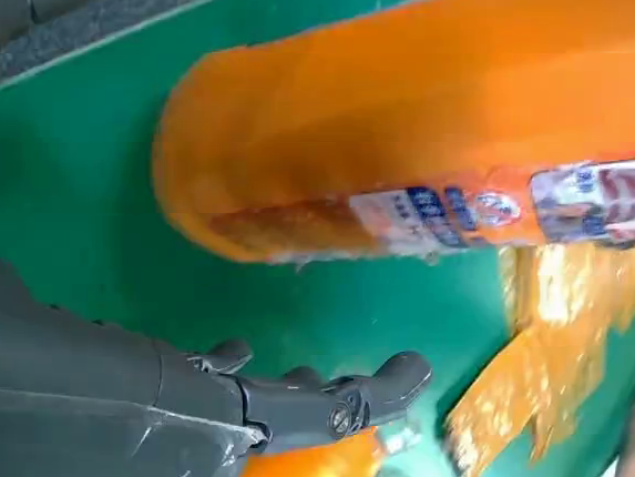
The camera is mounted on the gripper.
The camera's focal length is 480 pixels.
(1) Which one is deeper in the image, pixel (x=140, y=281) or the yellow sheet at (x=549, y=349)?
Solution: yellow sheet at (x=549, y=349)
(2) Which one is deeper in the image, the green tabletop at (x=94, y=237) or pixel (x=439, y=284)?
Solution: pixel (x=439, y=284)
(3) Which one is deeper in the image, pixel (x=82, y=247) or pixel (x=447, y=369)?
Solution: pixel (x=447, y=369)
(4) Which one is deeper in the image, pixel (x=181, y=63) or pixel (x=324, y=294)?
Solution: pixel (x=324, y=294)
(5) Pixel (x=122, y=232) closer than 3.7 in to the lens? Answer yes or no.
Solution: no
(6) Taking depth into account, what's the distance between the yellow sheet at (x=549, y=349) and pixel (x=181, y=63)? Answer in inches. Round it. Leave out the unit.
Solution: 18
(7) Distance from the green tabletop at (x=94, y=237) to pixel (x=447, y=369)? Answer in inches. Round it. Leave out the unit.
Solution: 12
